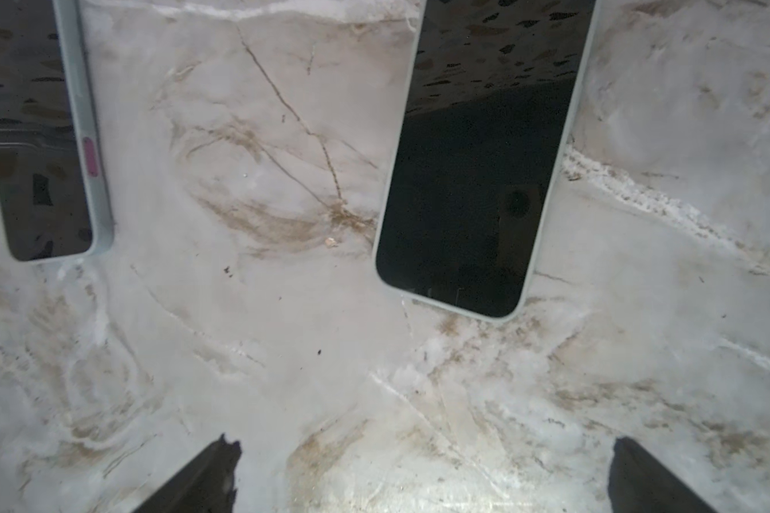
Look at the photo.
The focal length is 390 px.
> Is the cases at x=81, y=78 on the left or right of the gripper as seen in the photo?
Left, I think.
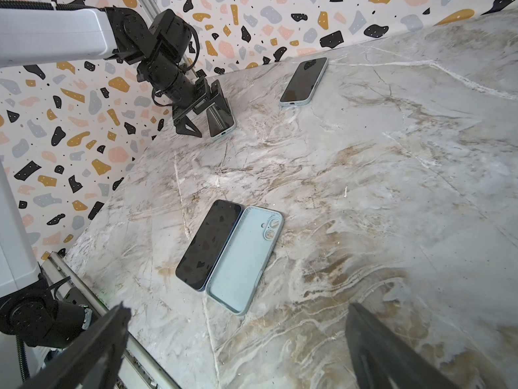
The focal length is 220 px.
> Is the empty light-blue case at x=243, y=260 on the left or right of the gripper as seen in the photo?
Right, I think.
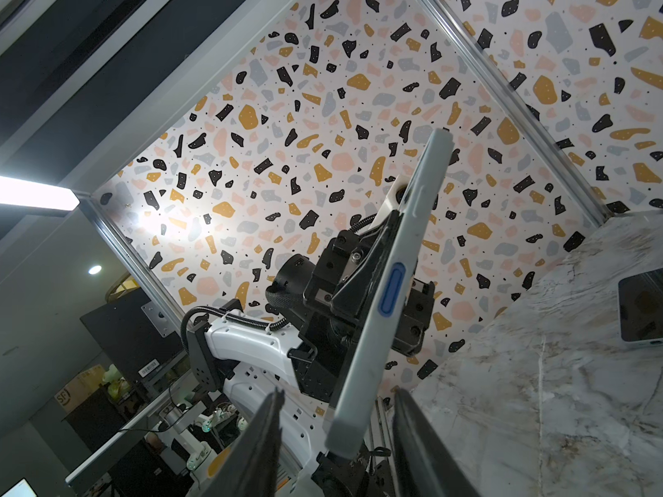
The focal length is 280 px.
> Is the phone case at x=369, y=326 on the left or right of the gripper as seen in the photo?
Right, I think.
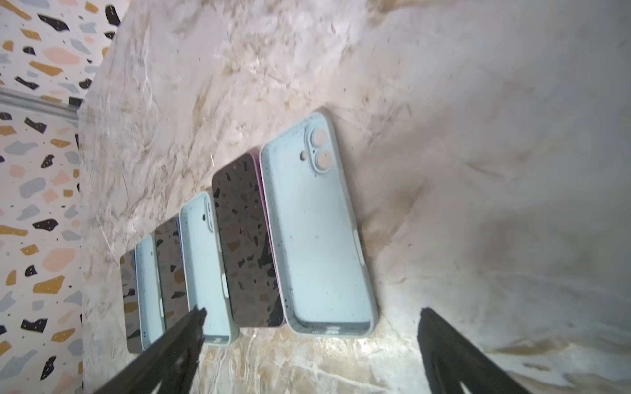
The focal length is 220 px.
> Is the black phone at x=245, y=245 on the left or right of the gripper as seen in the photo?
Left, I think.
